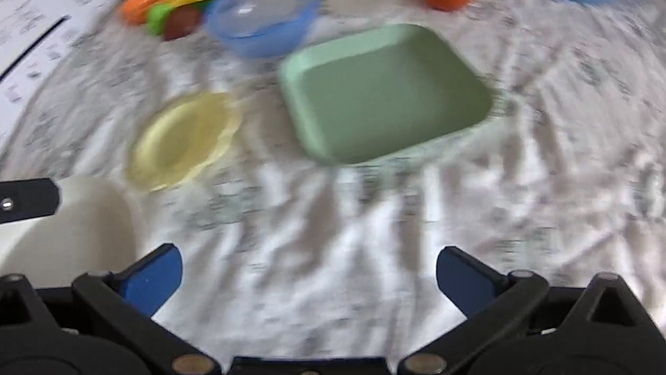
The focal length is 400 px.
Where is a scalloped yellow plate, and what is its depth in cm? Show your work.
Position in the image: (193, 130)
Opposite edges: (129, 181), (233, 100)
Span in the image = √((233 - 129)² + (181 - 100)²) = 132 px
True span ≈ 10.4 cm
Distance = focal length · true span / span in the image = 400 · 10.4 / 132 = 31.5 cm
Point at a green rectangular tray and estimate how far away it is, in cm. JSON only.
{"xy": [365, 96], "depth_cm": 30.4}
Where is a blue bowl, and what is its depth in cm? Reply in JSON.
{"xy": [267, 14], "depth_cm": 39.7}
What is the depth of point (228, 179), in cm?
27.1
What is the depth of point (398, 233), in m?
0.221
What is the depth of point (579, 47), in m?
0.298
